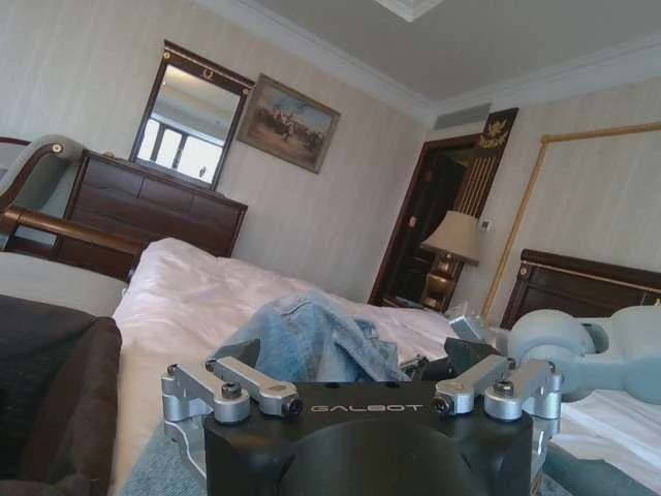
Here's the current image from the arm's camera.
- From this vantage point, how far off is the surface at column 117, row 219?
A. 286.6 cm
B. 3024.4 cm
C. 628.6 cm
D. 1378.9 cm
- A
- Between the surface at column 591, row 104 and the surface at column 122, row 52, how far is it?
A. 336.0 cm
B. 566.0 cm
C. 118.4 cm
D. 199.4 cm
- A
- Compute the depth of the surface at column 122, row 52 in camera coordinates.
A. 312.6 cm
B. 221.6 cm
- A
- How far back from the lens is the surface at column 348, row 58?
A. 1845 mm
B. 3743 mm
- B
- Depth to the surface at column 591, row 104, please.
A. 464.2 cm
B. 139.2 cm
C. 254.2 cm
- C
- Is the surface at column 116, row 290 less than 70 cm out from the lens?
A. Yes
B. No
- B
